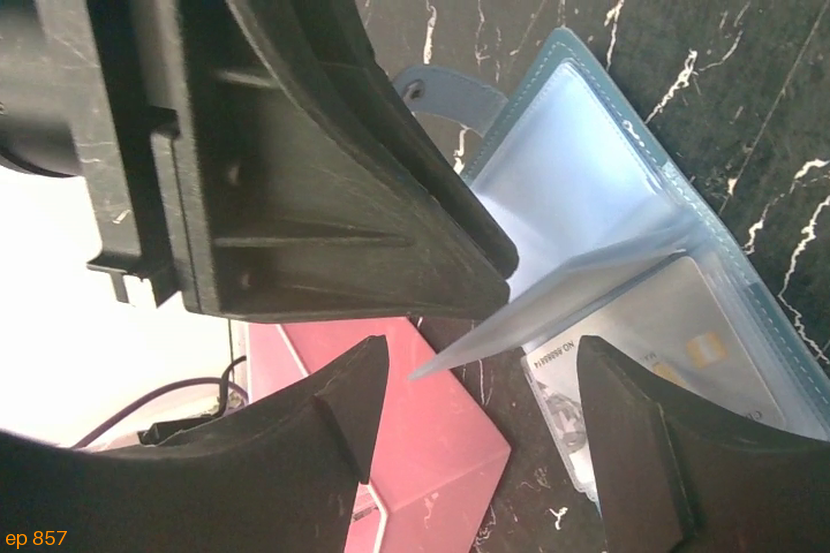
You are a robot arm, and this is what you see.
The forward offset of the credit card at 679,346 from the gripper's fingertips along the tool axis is 6 millimetres.
